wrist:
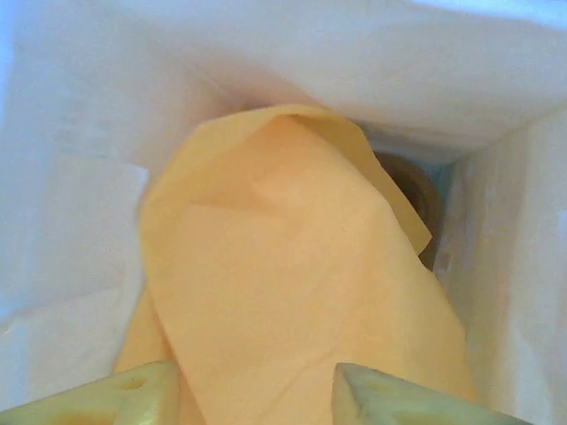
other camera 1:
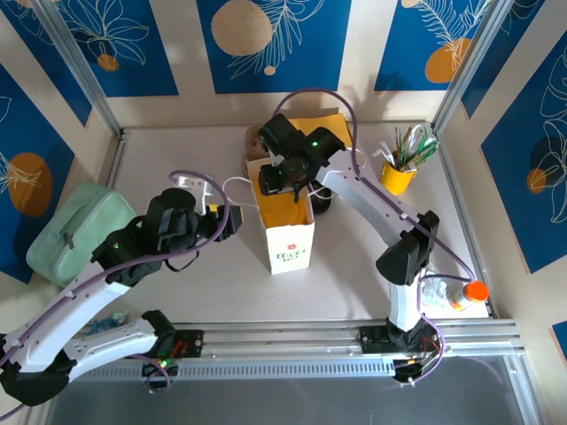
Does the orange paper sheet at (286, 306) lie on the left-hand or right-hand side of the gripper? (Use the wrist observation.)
right

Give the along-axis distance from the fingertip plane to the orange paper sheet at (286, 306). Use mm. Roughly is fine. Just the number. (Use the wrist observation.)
56

